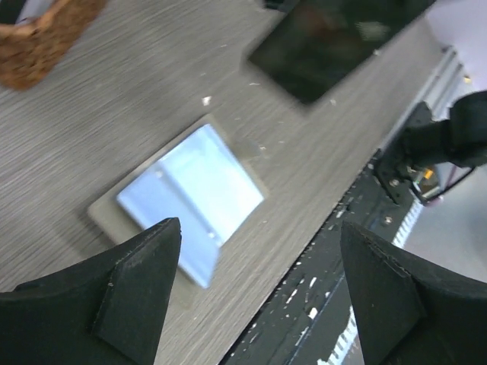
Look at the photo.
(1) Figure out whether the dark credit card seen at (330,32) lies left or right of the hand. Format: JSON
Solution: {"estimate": "right"}
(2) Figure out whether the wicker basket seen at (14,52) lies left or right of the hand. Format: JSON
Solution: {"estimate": "left"}
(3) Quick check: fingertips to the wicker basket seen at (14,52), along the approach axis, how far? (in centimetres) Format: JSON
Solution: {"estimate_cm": 10}
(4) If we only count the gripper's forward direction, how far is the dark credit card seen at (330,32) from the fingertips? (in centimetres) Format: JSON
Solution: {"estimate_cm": 7}
